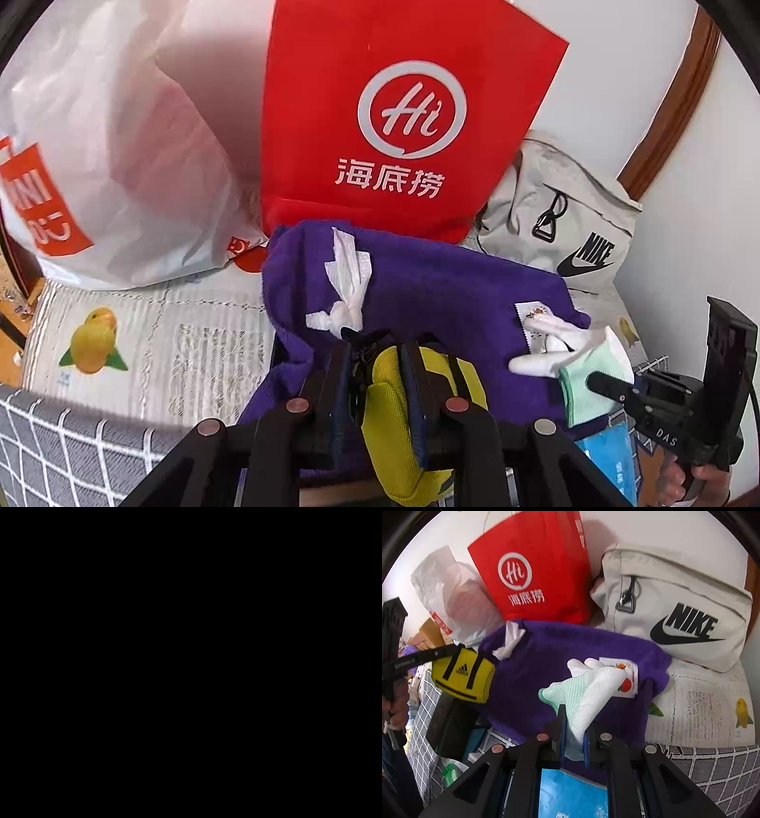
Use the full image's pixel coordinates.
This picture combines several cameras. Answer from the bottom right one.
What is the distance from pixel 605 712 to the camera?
0.609 feet

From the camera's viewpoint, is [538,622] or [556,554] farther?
[538,622]

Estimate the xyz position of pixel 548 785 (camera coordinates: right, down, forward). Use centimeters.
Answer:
(-2.3, 10.3, 10.0)

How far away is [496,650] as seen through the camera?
29.7cm

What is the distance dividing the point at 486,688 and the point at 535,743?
0.487 ft

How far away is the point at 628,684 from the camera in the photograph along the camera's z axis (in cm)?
19.9

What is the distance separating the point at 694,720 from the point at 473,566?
2.225ft

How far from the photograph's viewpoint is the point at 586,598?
27.0 cm

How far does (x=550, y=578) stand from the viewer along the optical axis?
8.45 inches

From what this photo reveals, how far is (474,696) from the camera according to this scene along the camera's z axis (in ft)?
0.54

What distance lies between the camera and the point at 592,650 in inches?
9.95

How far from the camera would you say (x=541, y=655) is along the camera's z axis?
0.897ft

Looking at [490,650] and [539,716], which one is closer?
[539,716]

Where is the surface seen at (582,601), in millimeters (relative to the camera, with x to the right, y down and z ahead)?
(18, -136, 262)

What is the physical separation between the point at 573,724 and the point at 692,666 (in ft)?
0.79

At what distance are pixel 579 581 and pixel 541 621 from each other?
0.382ft
